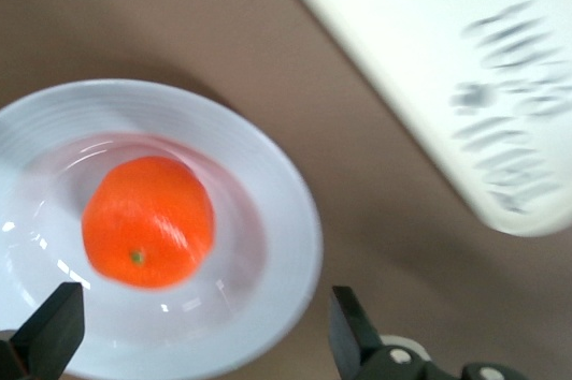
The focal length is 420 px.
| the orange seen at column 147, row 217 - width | 7.1 centimetres |
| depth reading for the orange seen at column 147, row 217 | 21.2 centimetres |
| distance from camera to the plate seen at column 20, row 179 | 23.6 centimetres |
